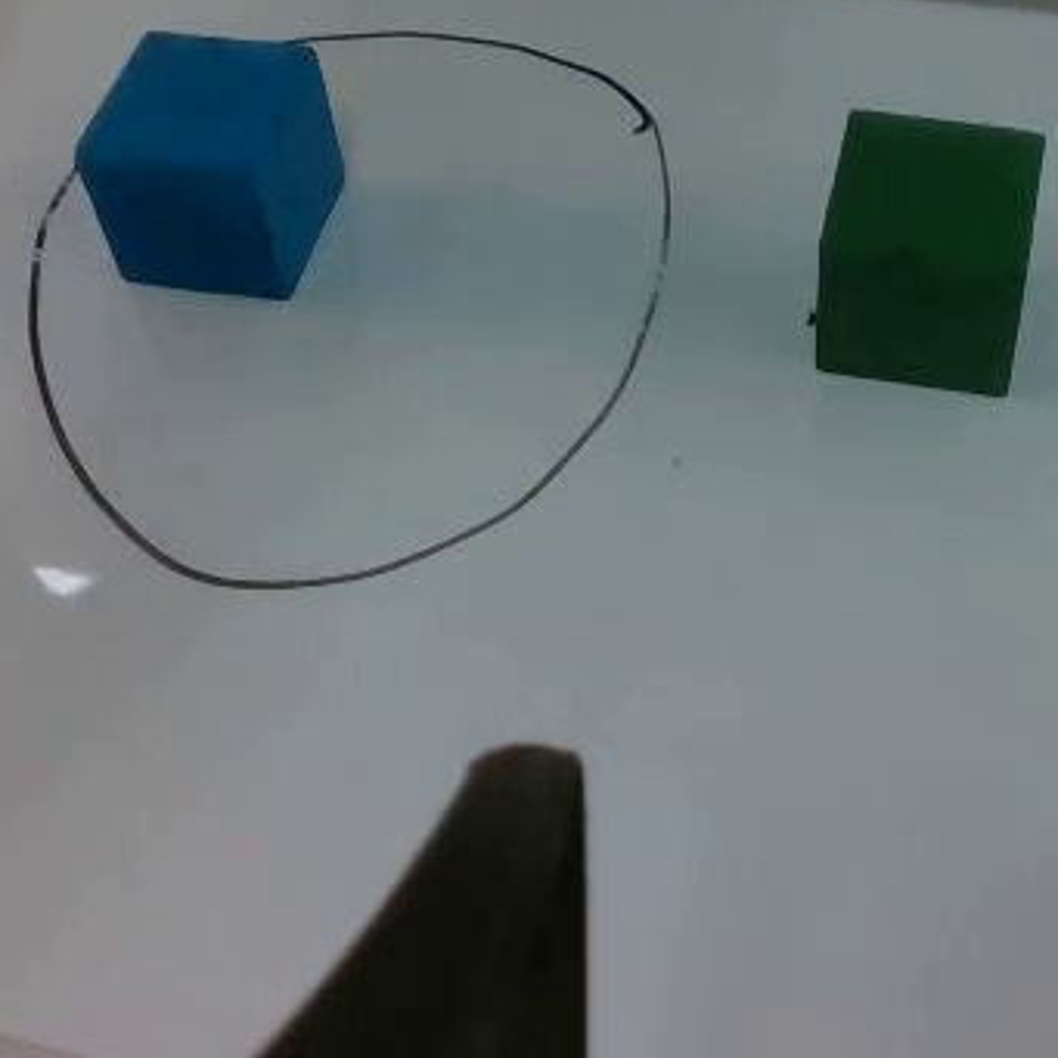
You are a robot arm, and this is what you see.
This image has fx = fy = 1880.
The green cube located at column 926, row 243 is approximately 0.048 m in width.
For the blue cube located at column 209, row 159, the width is 0.074 m.
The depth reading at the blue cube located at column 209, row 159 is 0.474 m.
